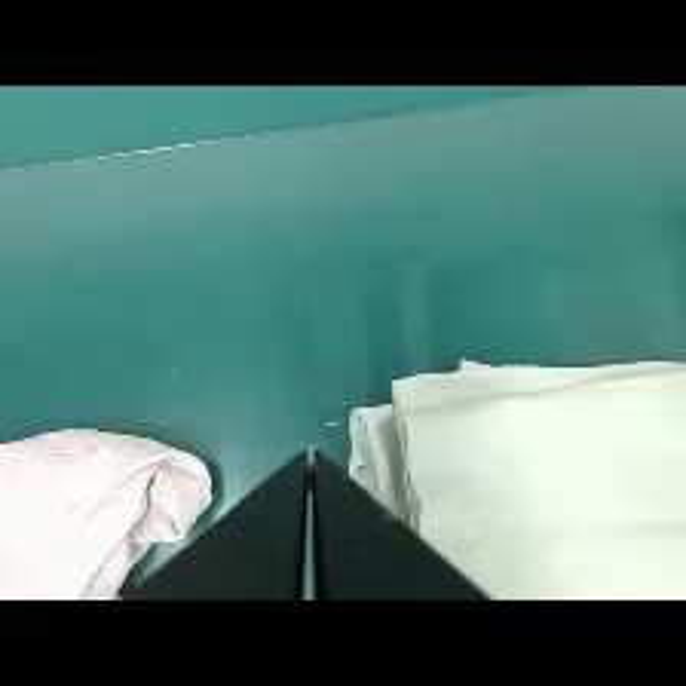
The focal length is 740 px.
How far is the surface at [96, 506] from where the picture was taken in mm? Roughly 427 mm.
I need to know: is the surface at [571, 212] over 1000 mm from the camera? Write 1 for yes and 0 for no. 0
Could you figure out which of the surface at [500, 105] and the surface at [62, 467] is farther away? The surface at [500, 105] is further away.
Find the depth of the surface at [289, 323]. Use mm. About 528 mm.
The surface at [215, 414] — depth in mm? About 509 mm.
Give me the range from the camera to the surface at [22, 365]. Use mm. 523 mm.
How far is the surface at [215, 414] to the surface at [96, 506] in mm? About 111 mm.
